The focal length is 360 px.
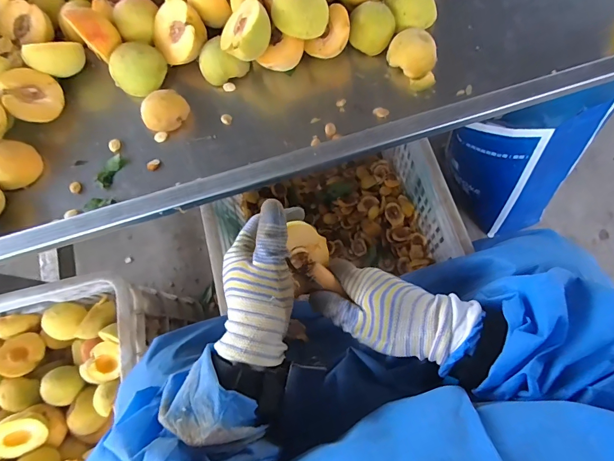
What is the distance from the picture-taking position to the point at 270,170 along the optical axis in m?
0.375

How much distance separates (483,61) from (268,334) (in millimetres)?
409

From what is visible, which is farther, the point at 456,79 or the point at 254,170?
the point at 456,79

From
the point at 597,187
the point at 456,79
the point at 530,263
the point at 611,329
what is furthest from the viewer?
the point at 597,187

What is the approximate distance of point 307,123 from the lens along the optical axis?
442 mm

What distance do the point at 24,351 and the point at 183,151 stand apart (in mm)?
413

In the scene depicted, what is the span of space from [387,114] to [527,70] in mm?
188

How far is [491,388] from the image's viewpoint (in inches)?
10.97

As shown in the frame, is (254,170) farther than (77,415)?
No

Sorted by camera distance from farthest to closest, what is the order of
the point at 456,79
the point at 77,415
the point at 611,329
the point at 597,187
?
the point at 597,187
the point at 77,415
the point at 456,79
the point at 611,329

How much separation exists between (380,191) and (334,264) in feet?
1.191

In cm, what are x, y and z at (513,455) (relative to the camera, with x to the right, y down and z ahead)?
(12.6, 13.7, 20.7)

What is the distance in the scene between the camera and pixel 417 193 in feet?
1.988

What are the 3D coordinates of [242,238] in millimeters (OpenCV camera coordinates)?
(-59, 7, 346)

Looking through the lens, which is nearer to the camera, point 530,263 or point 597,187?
point 530,263

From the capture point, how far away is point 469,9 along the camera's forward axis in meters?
0.456

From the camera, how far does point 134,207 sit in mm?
380

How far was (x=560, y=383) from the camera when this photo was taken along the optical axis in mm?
256

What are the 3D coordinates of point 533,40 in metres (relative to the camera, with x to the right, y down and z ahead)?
(0.293, -0.245, 0.438)

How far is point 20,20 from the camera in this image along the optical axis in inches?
19.40

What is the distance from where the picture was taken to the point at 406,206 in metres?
0.652

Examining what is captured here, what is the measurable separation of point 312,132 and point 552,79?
275 mm

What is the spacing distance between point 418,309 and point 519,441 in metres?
0.123
